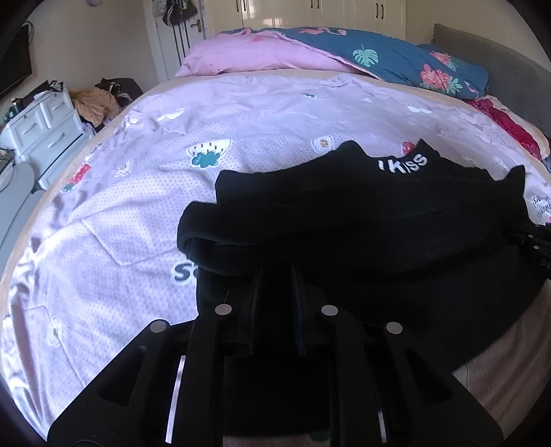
(1) the depth at pixel (199,189) (millimetres)?
Solution: 211
(2) Tell me if pixel (314,45) is nearer to the camera than 460 mm.
Solution: No.
(3) What's the camera-distance offset of pixel (93,241) beyond pixel (241,240) (millimetres)?
Solution: 46
(4) Quick one: depth of pixel (422,160) (millimetres)?
Solution: 233
(5) Is pixel (203,116) more than 100 mm from where the picture was taken?
Solution: Yes.
